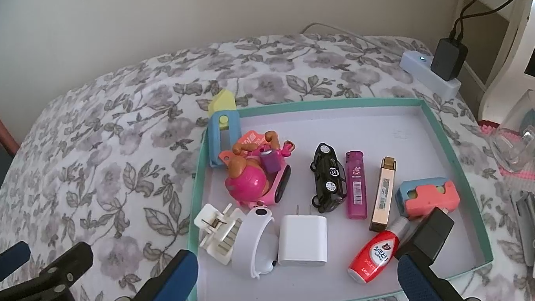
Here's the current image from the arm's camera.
<question>the white plug at (302,239), width</question>
<answer>Somewhere near 42 mm.</answer>
<question>Report the depth value at the red-and-white tube at (374,254).</question>
<answer>Roughly 197 mm.</answer>
